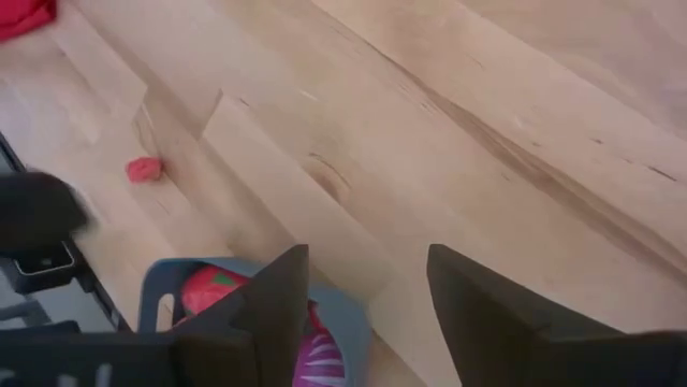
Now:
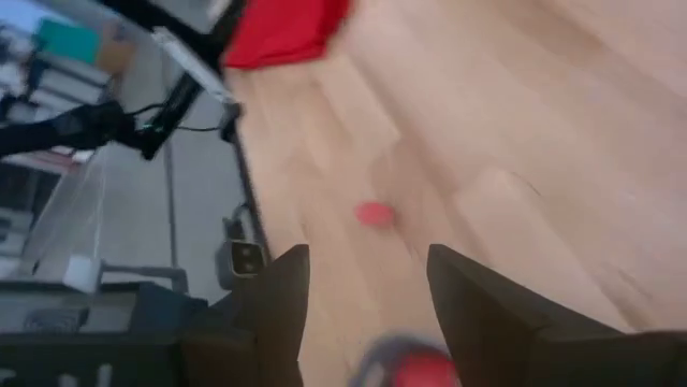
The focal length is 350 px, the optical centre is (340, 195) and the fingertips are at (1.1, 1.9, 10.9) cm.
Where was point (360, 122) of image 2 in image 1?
[111, 83]
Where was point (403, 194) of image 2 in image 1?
[166, 143]
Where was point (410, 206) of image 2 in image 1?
[174, 152]
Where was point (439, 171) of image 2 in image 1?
[186, 113]
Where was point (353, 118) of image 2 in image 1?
[106, 82]
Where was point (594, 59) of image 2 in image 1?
out of view
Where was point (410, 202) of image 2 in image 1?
[173, 148]
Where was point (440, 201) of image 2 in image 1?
[195, 141]
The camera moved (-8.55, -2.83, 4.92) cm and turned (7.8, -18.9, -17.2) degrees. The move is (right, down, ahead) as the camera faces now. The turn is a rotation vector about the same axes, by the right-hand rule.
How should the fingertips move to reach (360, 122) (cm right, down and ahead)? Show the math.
Match in image 1: (111, 83)
Lens distortion: small
Without the rotation = (111, 83) rotated by (-7.8, 18.9, 17.2) degrees = (283, 107)
Parallax in x = 283 - 360 = -77 px
Pixels from centre = 283 - 340 = -57 px
Depth = (focal length * move right - pixels from centre * move ahead) / parallax = (350 * (-8.55) - (-57) * 4.92) / (-77) = (-2992.5 - (-280.44)) / (-77) = -2712.06 / (-77) = 35.2 cm
Right of the camera = (x - centre x) * depth / focal length = (360 - 340) * 35.2 / 350 = 2.0 cm
Down from the camera = (y - centre y) * depth / focal length = (122 - 195) * 35.2 / 350 = -7.3 cm
Offset = (right, down, depth) - fingertips = (2.0, -7.3, 35.2) - (1.1, 1.9, 10.9) = (0.9, -9.2, 24.3) cm
Would closing now pinch that exact spot? no
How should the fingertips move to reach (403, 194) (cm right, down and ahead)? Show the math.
Match in image 1: (166, 143)
Lens distortion: small
Without the rotation = (166, 143) rotated by (-7.8, 18.9, 17.2) degrees = (307, 166)
Parallax in x = 307 - 403 = -96 px
Pixels from centre = 307 - 340 = -33 px
Depth = (focal length * move right - pixels from centre * move ahead) / parallax = (350 * (-8.55) - (-33) * 4.92) / (-96) = (-2992.5 - (-162.36)) / (-96) = -2830.14 / (-96) = 29.5 cm
Right of the camera = (x - centre x) * depth / focal length = (403 - 340) * 29.5 / 350 = 5.3 cm
Down from the camera = (y - centre y) * depth / focal length = (194 - 195) * 29.5 / 350 = -0.1 cm
Offset = (right, down, depth) - fingertips = (5.3, -0.1, 29.5) - (1.1, 1.9, 10.9) = (4.2, -2.0, 18.6) cm
Would closing now pinch that exact spot? no
